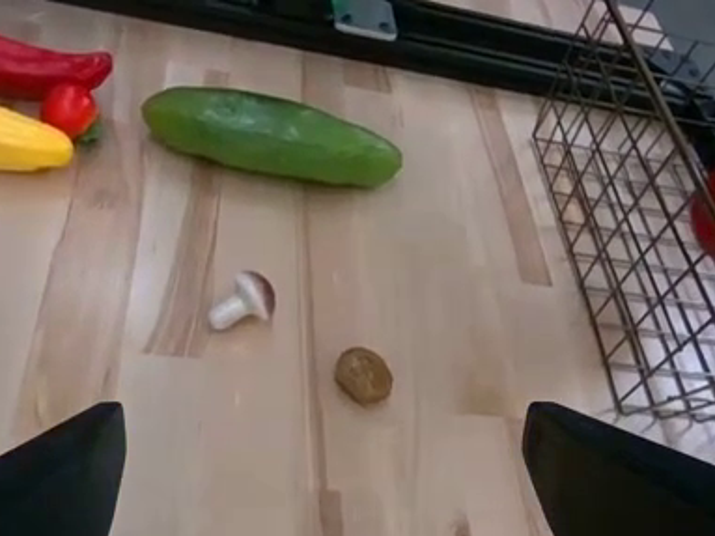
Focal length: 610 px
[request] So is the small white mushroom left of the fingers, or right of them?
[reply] left
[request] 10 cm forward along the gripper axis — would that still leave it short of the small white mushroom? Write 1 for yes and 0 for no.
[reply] 1
